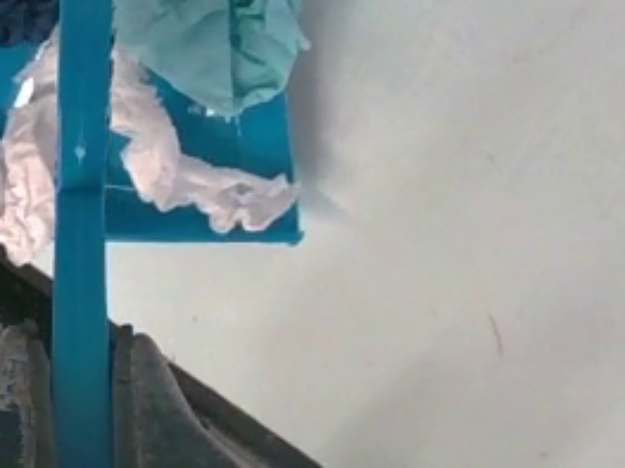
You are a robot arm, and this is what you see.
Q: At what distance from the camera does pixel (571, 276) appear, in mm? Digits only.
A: 301
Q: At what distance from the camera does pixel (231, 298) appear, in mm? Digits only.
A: 334
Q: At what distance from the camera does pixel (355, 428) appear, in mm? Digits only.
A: 344
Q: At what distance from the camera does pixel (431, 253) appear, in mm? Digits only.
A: 309
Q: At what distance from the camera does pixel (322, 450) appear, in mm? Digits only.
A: 352
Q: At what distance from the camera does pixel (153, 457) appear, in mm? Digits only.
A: 93
